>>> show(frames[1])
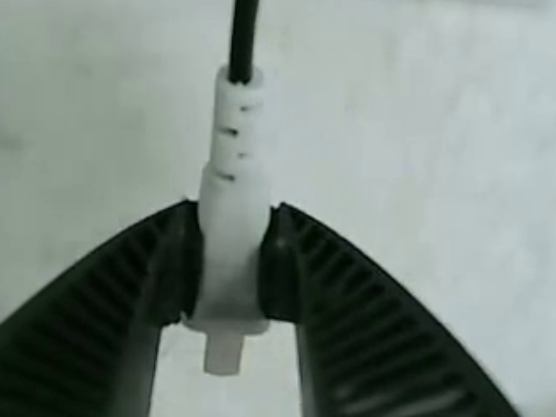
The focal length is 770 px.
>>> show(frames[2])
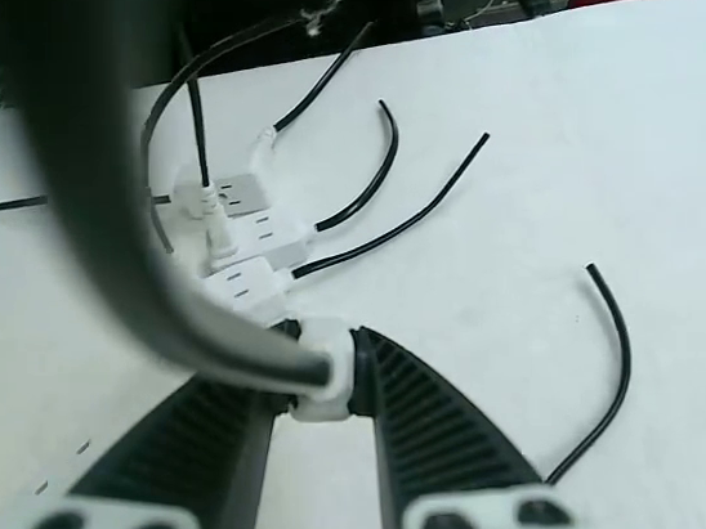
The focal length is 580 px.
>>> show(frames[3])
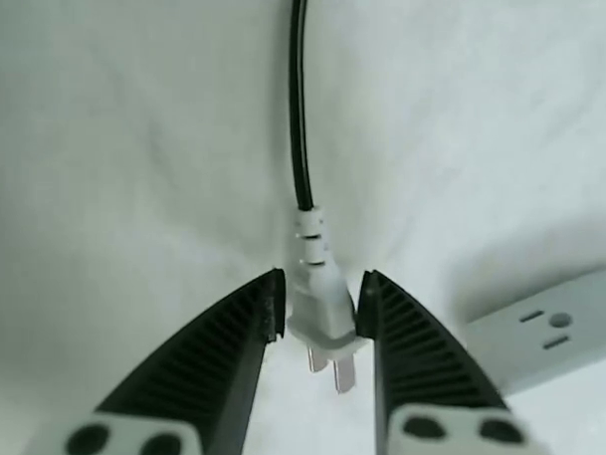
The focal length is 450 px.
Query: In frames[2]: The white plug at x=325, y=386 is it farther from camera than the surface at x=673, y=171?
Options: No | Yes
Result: No
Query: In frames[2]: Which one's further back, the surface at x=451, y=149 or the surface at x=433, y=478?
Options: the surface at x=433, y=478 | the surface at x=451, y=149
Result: the surface at x=451, y=149
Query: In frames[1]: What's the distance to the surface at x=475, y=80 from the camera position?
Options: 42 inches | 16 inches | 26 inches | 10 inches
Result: 10 inches
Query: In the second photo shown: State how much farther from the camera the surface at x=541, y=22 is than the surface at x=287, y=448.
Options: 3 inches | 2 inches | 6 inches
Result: 6 inches
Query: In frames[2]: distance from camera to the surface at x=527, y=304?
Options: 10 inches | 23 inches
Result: 10 inches
